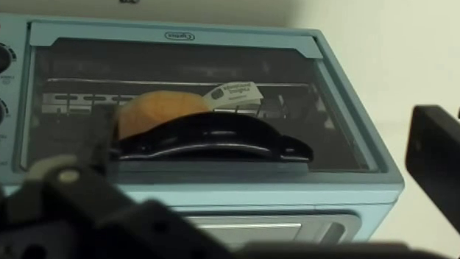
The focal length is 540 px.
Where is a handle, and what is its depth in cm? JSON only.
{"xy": [204, 135], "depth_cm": 33.6}
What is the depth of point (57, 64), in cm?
41.5
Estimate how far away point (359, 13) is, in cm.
52.0
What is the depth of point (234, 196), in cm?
33.8
